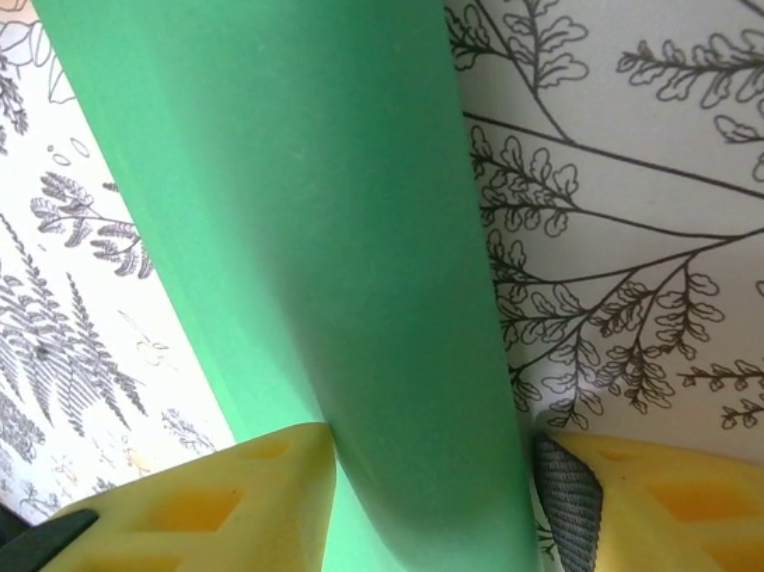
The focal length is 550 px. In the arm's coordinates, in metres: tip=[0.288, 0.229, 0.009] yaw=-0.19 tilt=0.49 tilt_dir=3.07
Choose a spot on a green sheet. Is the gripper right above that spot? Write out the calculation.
Green sheet: pixel (253, 52)
Where the gripper would land: (449, 443)
Error right in the picture ≈ -0.019 m
Error up in the picture ≈ 0.065 m
Picture right, in the arm's axes = (cos(yaw), sin(yaw)) = (cos(-0.19), sin(-0.19)) = (0.982, -0.189)
Picture up, in the arm's axes = (-sin(yaw), cos(yaw)) = (0.189, 0.982)
Move = error right * picture right + error up * picture up = -0.019 * (0.982, -0.189) + 0.065 * (0.189, 0.982) = (-0.006, 0.067) m
Goal = tip + move = (0.288, 0.229) + (-0.006, 0.067) = (0.282, 0.296) m
Distance to move = sqrt((-0.006)^2 + 0.067^2) = 0.067 m
Lined up (within 0.02 m)? 0.067 >= 0.02, so no
